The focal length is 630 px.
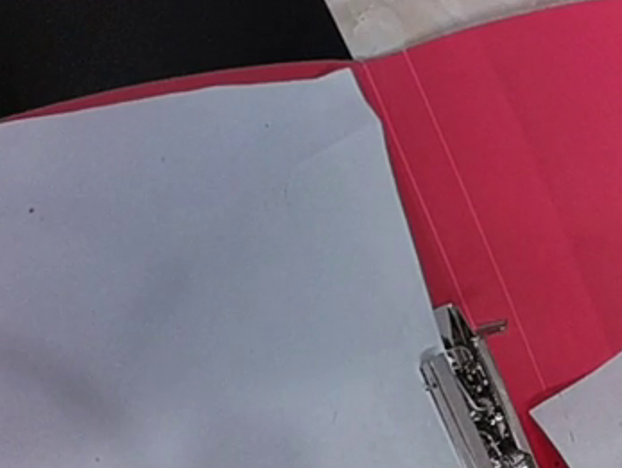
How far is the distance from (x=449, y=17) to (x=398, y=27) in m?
0.03

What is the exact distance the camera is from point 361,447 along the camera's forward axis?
0.21m

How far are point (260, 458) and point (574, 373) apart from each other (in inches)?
5.33

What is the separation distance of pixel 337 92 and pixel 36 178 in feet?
0.39

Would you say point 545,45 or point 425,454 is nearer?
point 425,454

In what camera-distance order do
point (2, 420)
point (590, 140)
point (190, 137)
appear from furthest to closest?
point (590, 140) > point (190, 137) > point (2, 420)

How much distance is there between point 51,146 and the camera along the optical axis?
0.22 meters

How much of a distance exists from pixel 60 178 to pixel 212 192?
0.06 metres

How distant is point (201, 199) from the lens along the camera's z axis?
0.731 feet

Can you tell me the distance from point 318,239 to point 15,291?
4.33 inches

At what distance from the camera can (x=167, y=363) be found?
20.7 centimetres

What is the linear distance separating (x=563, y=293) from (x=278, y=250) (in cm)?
12.3

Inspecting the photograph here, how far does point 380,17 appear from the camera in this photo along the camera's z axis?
0.27 metres

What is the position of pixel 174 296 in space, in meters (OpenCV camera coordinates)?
(-0.047, 0.021, 0.213)

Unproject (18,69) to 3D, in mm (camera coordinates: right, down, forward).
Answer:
(-118, -65, 231)

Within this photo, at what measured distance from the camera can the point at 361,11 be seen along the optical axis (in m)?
0.27

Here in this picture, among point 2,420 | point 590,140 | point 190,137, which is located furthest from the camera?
point 590,140

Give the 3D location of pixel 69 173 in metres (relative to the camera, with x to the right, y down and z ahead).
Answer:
(-0.088, -0.022, 0.219)

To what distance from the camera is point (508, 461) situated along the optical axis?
0.23 metres

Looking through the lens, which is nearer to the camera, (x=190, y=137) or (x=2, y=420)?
(x=2, y=420)

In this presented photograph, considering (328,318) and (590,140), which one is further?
(590,140)

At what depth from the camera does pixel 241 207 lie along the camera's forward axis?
22.4 cm

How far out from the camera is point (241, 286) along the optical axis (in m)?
0.22
